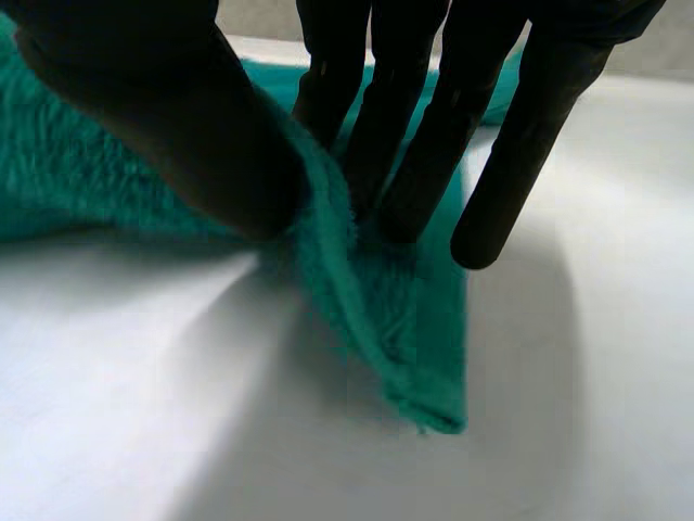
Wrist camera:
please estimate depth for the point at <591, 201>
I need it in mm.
191
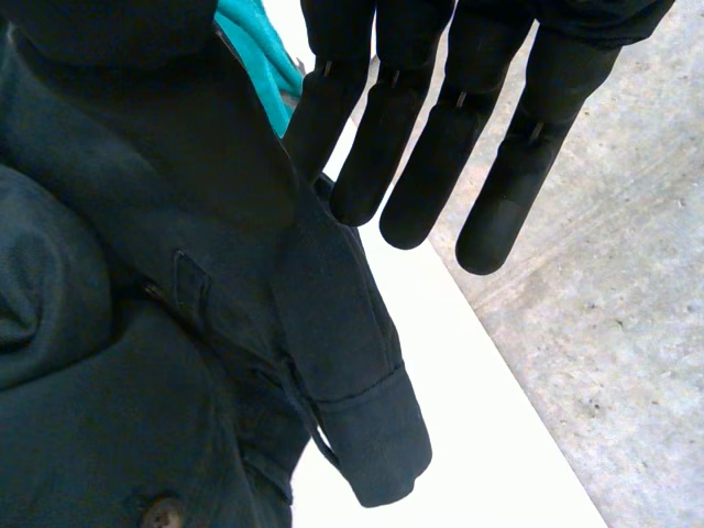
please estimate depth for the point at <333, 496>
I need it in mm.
297
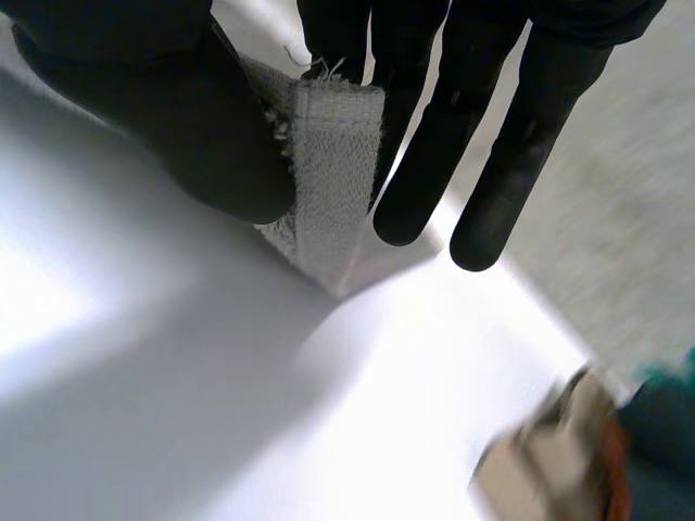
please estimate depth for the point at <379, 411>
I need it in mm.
243
